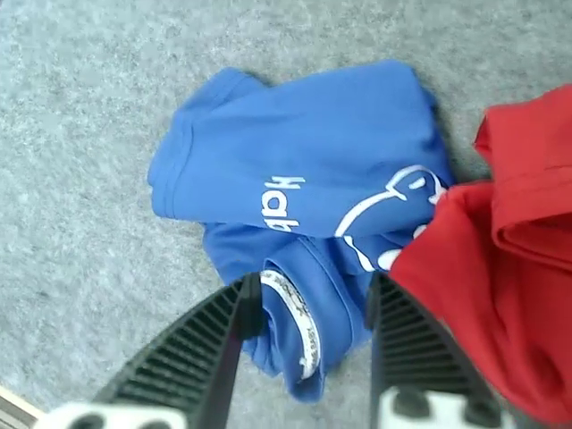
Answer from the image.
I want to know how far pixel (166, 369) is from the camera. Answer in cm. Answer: Around 8.8 centimeters.
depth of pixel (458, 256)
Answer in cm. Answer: Looks like 18.5 centimeters.
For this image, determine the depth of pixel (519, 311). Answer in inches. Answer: Approximately 7.3 inches.
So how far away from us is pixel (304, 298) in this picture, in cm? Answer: Close to 22.2 centimeters.
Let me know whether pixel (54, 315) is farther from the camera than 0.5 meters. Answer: no
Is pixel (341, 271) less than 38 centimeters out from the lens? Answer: yes
